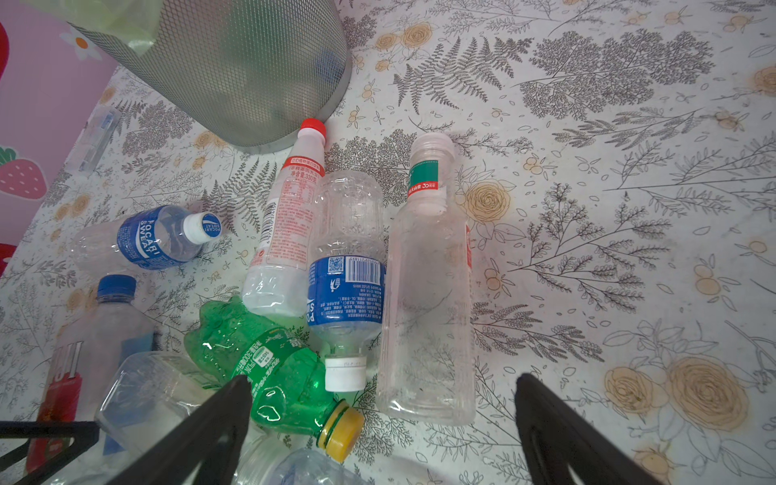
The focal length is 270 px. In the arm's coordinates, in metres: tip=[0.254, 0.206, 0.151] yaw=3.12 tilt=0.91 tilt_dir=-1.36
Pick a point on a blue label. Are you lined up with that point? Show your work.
Blue label: at (346, 292)
Going straight down, the gripper lands at: (417, 379)
Gap right in the image ≈ -0.048 m
Gap up in the image ≈ 0.053 m
Image right, in the arm's axes = (cos(yaw), sin(yaw)) = (cos(3.12), sin(3.12)) = (-1.000, 0.022)
Image up, in the arm's axes = (-sin(yaw), cos(yaw)) = (-0.022, -1.000)
Move = gap right * image right + gap up * image up = -0.048 * (-1.000, 0.022) + 0.053 * (-0.022, -1.000) = (0.047, -0.054) m
Goal = tip + move = (0.254, 0.206) + (0.047, -0.054) = (0.301, 0.152) m
Distance to move = sqrt(0.047^2 + (-0.054)^2) = 0.072 m
Lined up (within 0.02 m)? 0.072 >= 0.02, so no
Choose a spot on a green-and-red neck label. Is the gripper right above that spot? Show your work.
Green-and-red neck label: at (424, 172)
Going straight down, the gripper lands at: (417, 379)
Gap right in the image ≈ 0.013 m
Gap up in the image ≈ 0.144 m
Image right, in the arm's axes = (cos(yaw), sin(yaw)) = (cos(3.12), sin(3.12)) = (-1.000, 0.022)
Image up, in the arm's axes = (-sin(yaw), cos(yaw)) = (-0.022, -1.000)
Move = gap right * image right + gap up * image up = 0.013 * (-1.000, 0.022) + 0.144 * (-0.022, -1.000) = (-0.016, -0.144) m
Goal = tip + move = (0.254, 0.206) + (-0.016, -0.144) = (0.238, 0.062) m
Distance to move = sqrt((-0.016)^2 + (-0.144)^2) = 0.145 m
Lined up (within 0.02 m)? 0.145 >= 0.02, so no
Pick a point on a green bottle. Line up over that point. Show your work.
Green bottle: at (238, 342)
Going straight down, the gripper lands at: (417, 379)
Gap right in the image ≈ -0.139 m
Gap up in the image ≈ 0.023 m
Image right, in the arm's axes = (cos(yaw), sin(yaw)) = (cos(3.12), sin(3.12)) = (-1.000, 0.022)
Image up, in the arm's axes = (-sin(yaw), cos(yaw)) = (-0.022, -1.000)
Move = gap right * image right + gap up * image up = -0.139 * (-1.000, 0.022) + 0.023 * (-0.022, -1.000) = (0.138, -0.026) m
Goal = tip + move = (0.254, 0.206) + (0.138, -0.026) = (0.392, 0.180) m
Distance to move = sqrt(0.138^2 + (-0.026)^2) = 0.140 m
Lined up before moving (within 0.02 m)? 0.140 >= 0.02, so no
